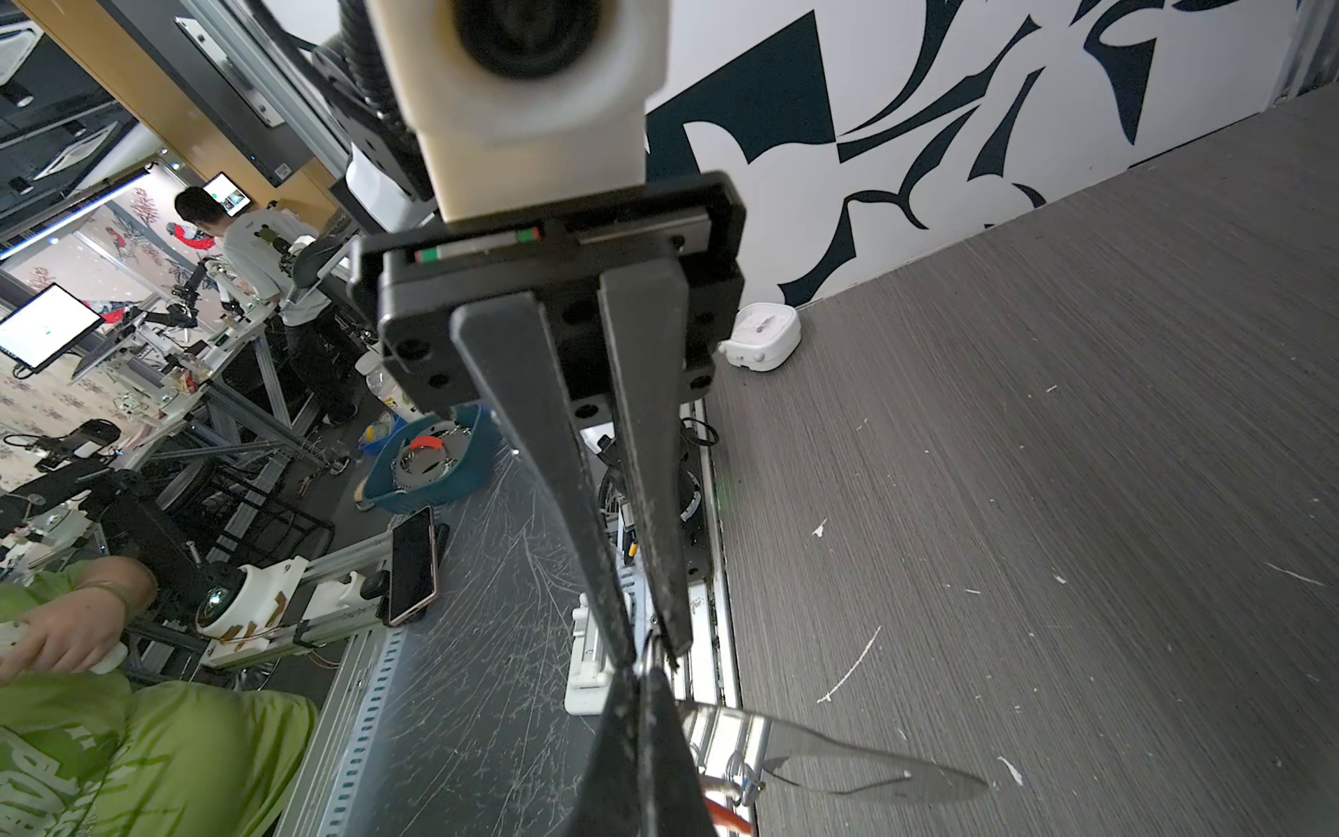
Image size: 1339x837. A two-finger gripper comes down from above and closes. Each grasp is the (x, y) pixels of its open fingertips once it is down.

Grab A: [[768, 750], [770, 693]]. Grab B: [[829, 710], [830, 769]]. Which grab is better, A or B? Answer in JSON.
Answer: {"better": "A", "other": "off_balance"}

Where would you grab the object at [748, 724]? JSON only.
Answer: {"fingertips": [[776, 702], [777, 745]]}

